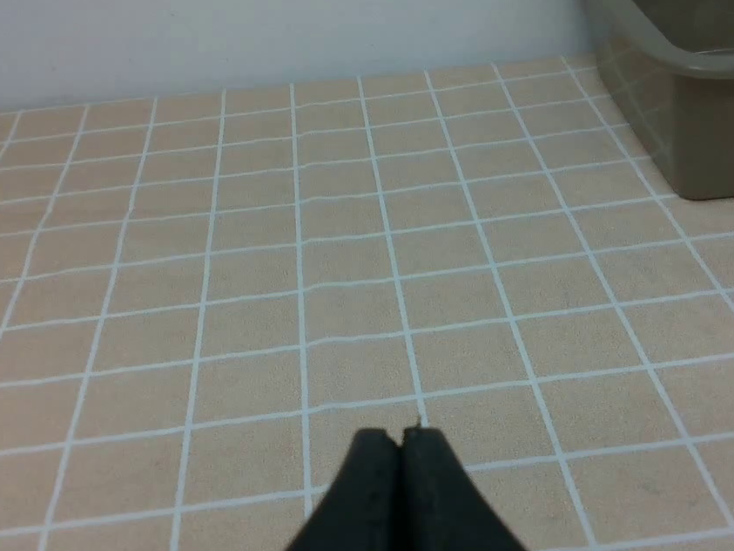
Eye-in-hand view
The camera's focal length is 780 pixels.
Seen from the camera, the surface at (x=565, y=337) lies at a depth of 340mm.
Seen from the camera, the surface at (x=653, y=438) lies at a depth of 295mm.
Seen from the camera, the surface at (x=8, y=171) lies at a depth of 492mm.
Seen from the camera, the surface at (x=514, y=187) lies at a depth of 432mm.
